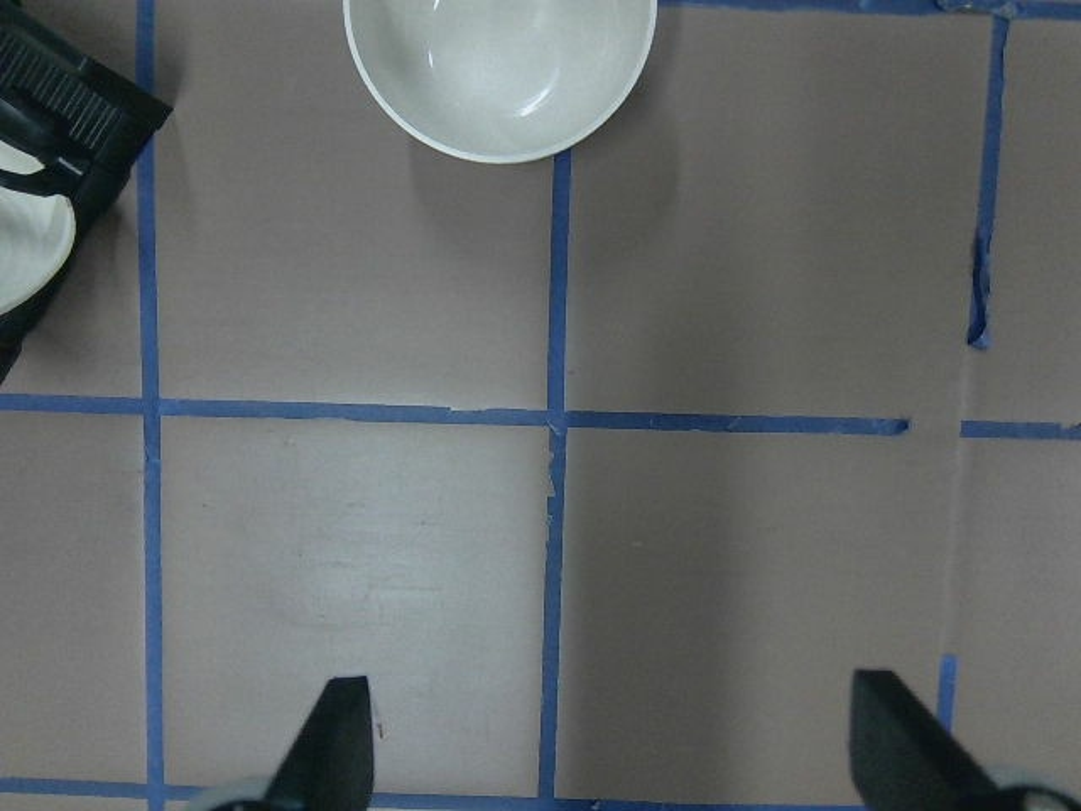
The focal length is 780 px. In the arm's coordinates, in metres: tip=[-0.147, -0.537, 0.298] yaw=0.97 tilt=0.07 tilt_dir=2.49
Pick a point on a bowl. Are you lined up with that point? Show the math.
Bowl: at (490, 80)
Where the gripper would land: (569, 485)
Offset right in the image ≈ -0.038 m
Offset up in the image ≈ 0.229 m
Image right, in the arm's axes = (cos(yaw), sin(yaw)) = (cos(0.97), sin(0.97)) = (0.565, 0.825)
Image up, in the arm's axes = (-sin(yaw), cos(yaw)) = (-0.825, 0.565)
Move = offset right · image right + offset up · image up = -0.038 · (0.565, 0.825) + 0.229 · (-0.825, 0.565) = (-0.210, 0.098) m
New position = tip + move = (-0.147, -0.537) + (-0.210, 0.098) = (-0.357, -0.439) m
Distance to move = √((-0.210)² + 0.098²) = 0.232 m
Lined up (within 0.02 m)? 0.232 ≥ 0.02, so no
